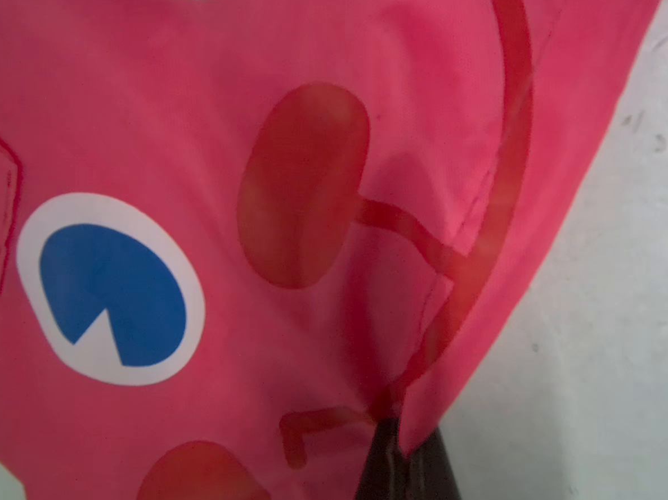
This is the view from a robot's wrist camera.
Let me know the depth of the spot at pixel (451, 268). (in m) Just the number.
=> 0.078
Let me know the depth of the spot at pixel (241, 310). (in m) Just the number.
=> 0.104
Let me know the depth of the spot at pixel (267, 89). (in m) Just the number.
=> 0.087
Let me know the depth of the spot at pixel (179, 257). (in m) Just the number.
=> 0.108
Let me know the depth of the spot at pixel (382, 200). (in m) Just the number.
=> 0.082
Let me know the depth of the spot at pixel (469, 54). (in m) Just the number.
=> 0.067
